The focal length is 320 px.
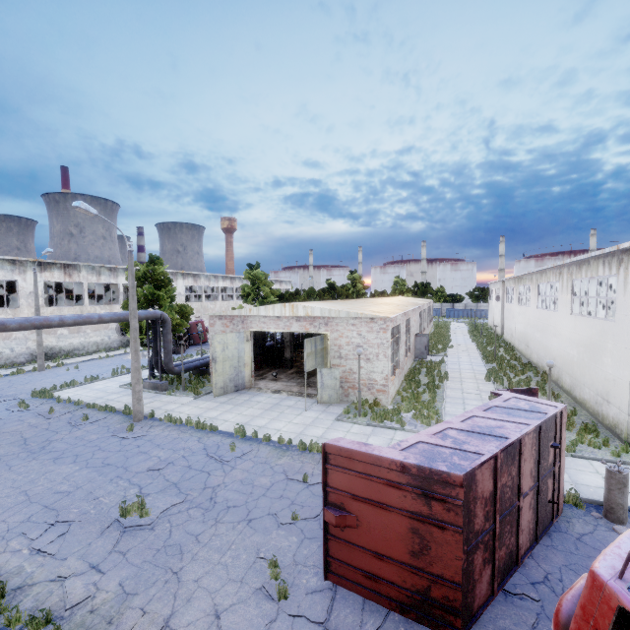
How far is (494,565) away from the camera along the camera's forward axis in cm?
634

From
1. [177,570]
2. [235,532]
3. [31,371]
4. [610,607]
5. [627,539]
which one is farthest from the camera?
[31,371]

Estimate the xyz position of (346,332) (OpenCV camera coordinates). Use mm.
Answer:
(1860, 1001, 18312)

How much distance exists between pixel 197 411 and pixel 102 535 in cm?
886

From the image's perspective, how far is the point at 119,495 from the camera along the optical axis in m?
9.98

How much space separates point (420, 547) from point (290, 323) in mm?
14798

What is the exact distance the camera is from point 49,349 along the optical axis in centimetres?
3167

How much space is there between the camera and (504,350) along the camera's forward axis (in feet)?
108

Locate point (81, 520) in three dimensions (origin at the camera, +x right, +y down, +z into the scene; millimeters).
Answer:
(-6546, 5747, 8820)

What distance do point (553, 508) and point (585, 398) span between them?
11389mm

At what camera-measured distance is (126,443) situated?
13.6 m

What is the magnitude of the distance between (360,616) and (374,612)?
0.29 meters

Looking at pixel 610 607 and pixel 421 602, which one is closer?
pixel 610 607

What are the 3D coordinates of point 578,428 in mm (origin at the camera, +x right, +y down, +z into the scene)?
(12062, 5208, 14430)

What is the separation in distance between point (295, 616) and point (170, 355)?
1831 cm

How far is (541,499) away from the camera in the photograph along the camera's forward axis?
7926 mm

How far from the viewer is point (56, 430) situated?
15.0 meters

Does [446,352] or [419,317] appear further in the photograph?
[419,317]

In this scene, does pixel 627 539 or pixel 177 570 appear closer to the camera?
pixel 627 539

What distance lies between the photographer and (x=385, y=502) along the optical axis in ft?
20.1

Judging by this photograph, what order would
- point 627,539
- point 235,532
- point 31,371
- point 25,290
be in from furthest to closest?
point 25,290, point 31,371, point 235,532, point 627,539

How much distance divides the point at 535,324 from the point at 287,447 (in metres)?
24.2

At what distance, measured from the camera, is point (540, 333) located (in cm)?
2488
